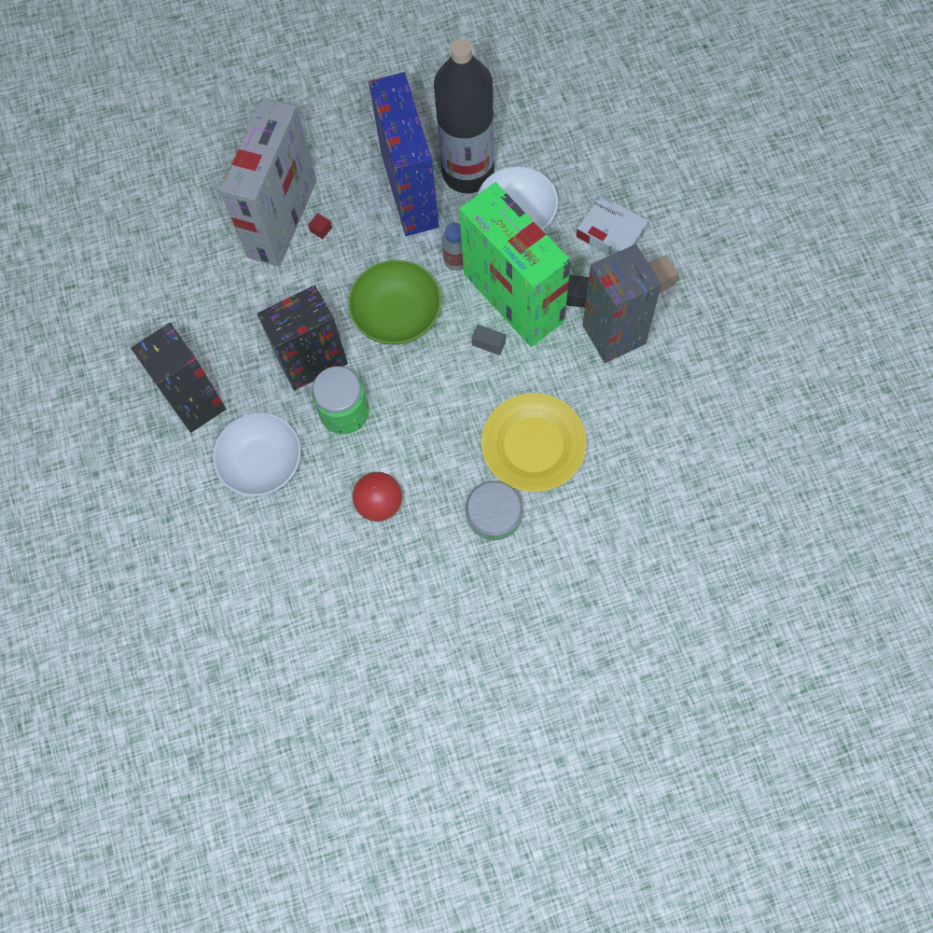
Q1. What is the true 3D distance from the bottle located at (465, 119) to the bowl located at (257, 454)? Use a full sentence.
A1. A string stretched from the bottle located at (465, 119) to the bowl located at (257, 454) would measure 2.0 feet.

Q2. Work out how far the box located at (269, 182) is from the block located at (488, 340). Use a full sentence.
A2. The segment joining the box located at (269, 182) and the block located at (488, 340) has a length of 1.3 feet.

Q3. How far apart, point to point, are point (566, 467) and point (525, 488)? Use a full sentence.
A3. The distance from point (566, 467) to point (525, 488) is 0.2 feet.

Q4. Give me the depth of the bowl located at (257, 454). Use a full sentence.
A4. In this image, the depth of the bowl located at (257, 454) is roughly 6.0 feet.

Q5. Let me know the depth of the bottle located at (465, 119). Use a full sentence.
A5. In this image, the depth of the bottle located at (465, 119) is roughly 5.8 feet.

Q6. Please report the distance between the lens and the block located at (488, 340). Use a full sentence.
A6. From the viewpoint of this photo, the block located at (488, 340) is 6.1 feet away.

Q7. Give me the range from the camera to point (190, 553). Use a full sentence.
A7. Measured from the camera, point (190, 553) is 5.8 feet away.

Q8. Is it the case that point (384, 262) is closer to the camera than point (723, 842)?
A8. No

